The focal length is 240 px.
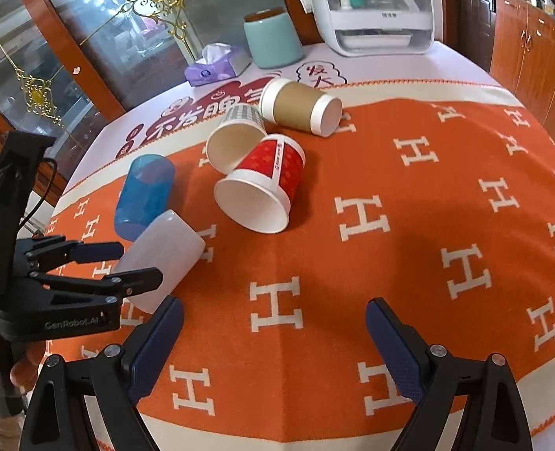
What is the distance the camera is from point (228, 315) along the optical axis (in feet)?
0.683

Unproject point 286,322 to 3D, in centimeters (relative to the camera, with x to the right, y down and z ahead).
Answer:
(0.8, 8.1, 19.2)

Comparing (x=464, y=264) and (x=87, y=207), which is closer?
(x=464, y=264)

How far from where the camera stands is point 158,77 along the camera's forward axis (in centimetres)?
60.2

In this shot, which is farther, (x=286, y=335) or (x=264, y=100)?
(x=264, y=100)

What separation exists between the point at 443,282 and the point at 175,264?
0.243m

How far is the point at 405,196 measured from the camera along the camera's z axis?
0.724ft

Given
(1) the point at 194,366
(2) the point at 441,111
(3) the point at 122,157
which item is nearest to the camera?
(1) the point at 194,366

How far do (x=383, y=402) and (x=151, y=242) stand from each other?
9.55 inches

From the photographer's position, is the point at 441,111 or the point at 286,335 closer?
the point at 286,335

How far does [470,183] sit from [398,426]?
252 mm

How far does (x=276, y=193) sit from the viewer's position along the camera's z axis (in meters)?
0.192

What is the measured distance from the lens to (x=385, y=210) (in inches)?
8.60

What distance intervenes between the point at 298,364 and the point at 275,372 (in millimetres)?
20

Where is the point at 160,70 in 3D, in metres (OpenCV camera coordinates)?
(-0.365, -0.498, 0.583)

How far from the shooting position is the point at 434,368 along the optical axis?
0.196 ft

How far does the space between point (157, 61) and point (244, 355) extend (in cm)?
80.5

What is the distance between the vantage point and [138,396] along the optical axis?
58 mm

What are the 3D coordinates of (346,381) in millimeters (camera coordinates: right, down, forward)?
(54, 120, 154)

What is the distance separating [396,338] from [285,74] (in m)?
0.508

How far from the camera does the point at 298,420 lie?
0.476 feet

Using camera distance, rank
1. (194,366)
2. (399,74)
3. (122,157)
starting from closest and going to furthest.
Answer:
(194,366) < (399,74) < (122,157)

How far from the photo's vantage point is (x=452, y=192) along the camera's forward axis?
20.7 centimetres
